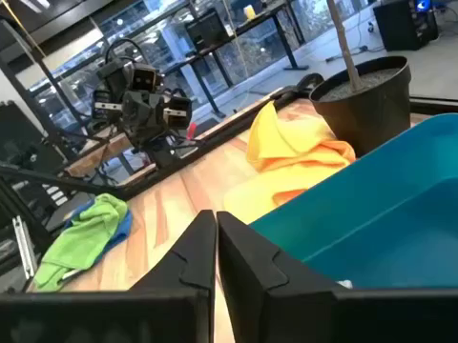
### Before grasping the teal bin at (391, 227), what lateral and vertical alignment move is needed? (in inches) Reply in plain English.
7.1 inches right and 3.9 inches down to line up with the teal bin.

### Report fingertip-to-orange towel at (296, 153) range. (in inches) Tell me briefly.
About 14.2 inches from the orange towel.

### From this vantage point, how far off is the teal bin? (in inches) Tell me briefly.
It's 11.7 inches away.

